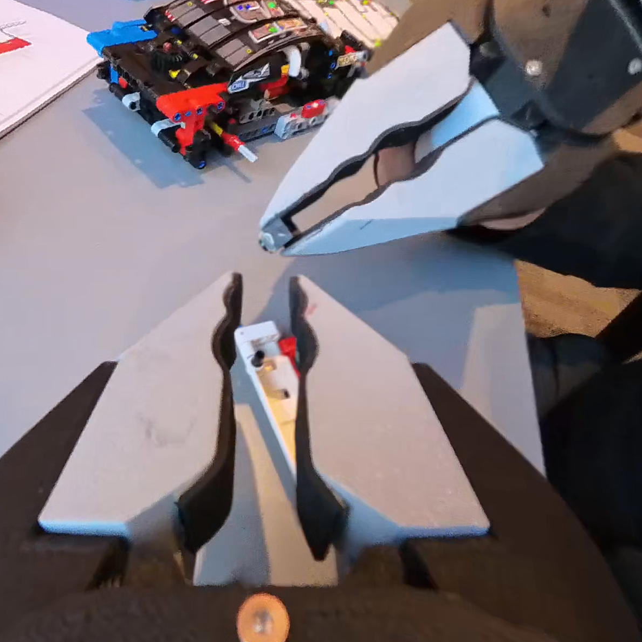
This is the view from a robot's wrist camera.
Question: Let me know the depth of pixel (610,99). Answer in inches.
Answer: Close to 7.0 inches.

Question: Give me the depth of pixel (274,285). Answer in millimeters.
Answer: It's 255 millimeters away.

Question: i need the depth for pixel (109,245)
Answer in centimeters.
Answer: Depth: 23.1 centimeters.

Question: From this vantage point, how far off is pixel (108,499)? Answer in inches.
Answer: Estimated at 2.5 inches.

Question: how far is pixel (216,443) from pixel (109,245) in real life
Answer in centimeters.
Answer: Estimated: 19.6 centimeters.

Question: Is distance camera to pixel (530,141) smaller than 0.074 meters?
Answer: no

